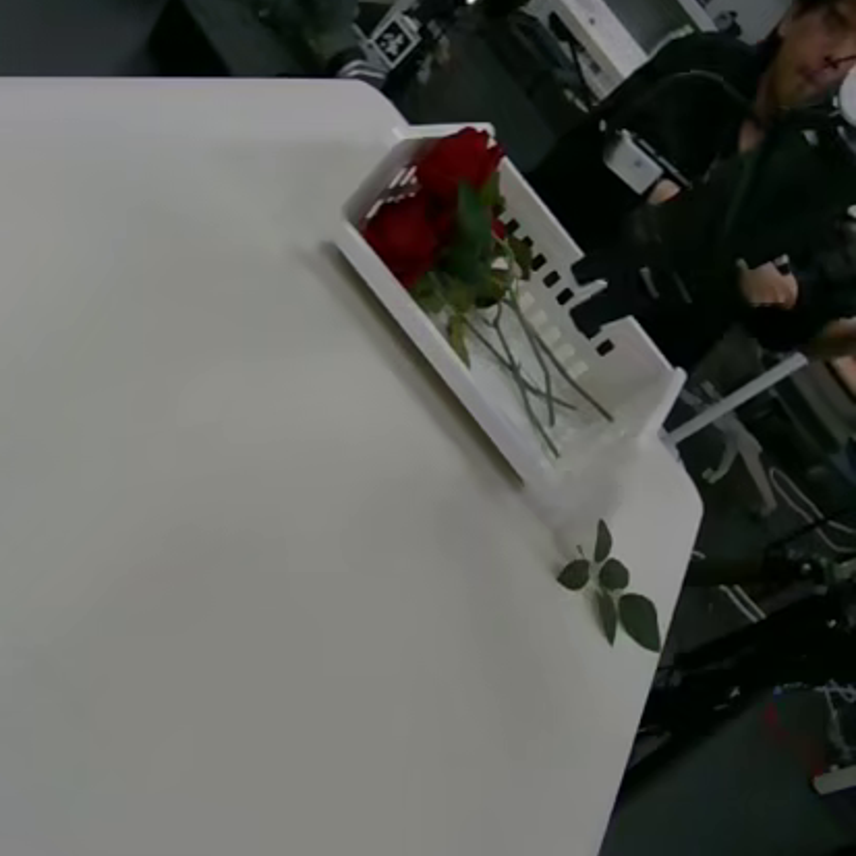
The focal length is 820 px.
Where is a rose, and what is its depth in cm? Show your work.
Location: (442, 168)
Opposite edges: (436, 143), (482, 188)
Size in pixels = √((482 - 436)² + (188 - 143)²) = 64 px
Real size ≈ 6.3 cm
Depth = focal length × real size / size in pixels = 820 × 6.3 / 64 = 80.7 cm
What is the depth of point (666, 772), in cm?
118.6
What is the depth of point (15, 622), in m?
0.40
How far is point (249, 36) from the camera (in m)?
2.26
